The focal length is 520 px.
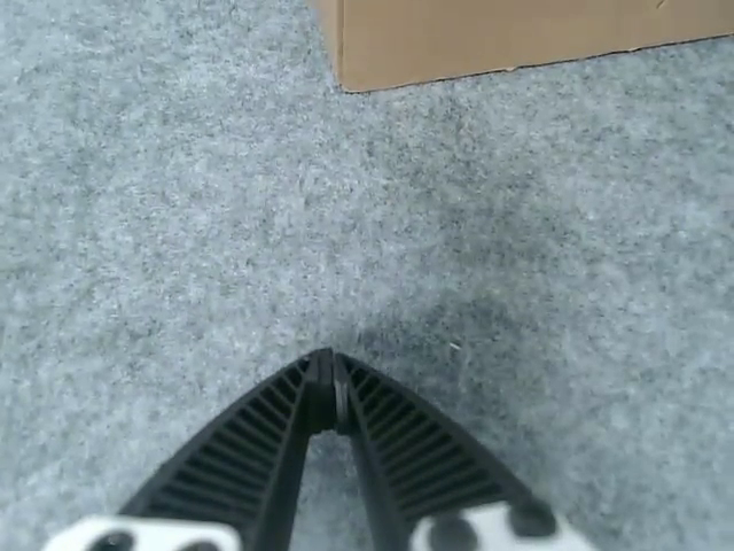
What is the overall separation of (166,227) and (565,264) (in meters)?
0.141

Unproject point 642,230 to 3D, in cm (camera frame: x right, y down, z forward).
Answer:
(10.2, -1.5, 18.7)

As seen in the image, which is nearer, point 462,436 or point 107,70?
point 462,436

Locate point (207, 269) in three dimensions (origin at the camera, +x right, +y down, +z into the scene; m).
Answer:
(-0.052, -0.001, 0.179)

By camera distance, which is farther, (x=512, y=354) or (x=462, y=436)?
(x=512, y=354)

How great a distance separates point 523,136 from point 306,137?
8.2cm

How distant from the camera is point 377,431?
0.331ft

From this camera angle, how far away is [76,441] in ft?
0.529

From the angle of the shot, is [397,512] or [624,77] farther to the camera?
[624,77]

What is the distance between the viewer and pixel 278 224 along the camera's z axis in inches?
7.29

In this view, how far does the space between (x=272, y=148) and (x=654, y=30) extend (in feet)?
0.508

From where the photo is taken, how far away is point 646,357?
173mm

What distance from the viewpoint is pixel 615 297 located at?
0.179m

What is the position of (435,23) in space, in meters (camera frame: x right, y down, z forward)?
(0.026, -0.084, 0.177)

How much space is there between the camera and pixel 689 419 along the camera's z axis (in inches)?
6.58

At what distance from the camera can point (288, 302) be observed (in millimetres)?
176

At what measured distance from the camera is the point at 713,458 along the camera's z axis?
164 millimetres

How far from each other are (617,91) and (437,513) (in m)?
0.187

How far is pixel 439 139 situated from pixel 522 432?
10.8 centimetres

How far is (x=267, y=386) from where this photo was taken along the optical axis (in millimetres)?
117

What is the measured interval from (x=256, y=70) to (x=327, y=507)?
15.9cm
